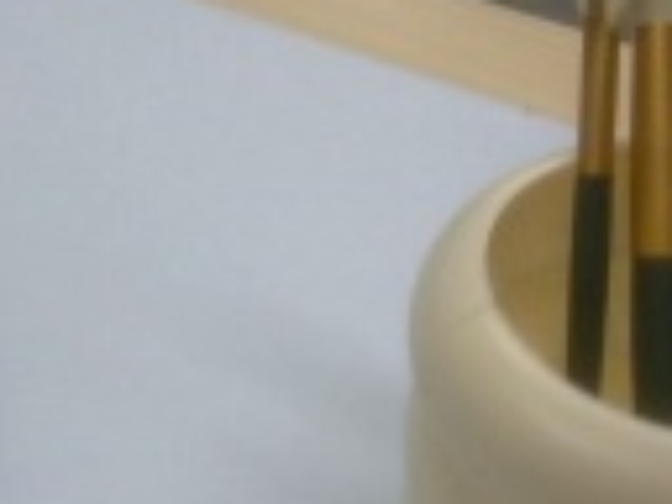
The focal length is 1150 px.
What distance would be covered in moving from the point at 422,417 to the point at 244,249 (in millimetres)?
145

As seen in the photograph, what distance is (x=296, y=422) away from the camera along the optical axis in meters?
0.315

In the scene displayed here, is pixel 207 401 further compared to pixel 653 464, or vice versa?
pixel 207 401

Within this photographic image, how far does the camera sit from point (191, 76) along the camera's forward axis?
44.3 cm

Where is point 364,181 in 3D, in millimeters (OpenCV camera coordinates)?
(9, -25, 394)

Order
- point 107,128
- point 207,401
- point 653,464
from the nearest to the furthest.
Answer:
point 653,464 → point 207,401 → point 107,128

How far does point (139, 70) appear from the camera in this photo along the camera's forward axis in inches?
17.54

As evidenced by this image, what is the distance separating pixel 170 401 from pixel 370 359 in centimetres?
5.8

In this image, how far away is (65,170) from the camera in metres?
0.400

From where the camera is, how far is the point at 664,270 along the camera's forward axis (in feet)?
0.753

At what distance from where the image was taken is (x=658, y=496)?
0.602 ft

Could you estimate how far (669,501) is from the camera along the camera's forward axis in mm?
183

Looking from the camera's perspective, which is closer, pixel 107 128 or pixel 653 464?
pixel 653 464

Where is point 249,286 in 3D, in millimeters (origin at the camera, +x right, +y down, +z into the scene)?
(-28, 10, 355)

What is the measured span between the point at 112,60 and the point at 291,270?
14.4cm

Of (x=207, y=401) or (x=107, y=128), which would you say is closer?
(x=207, y=401)

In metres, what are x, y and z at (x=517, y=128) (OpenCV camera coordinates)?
(0.064, -0.045, 0.416)

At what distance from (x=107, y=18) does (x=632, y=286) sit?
1.012 ft

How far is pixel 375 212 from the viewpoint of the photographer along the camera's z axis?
381 mm

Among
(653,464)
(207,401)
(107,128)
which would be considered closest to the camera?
(653,464)

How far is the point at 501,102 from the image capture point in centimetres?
45.7

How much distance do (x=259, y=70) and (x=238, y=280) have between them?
11.9 centimetres

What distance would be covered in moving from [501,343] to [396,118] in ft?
0.760
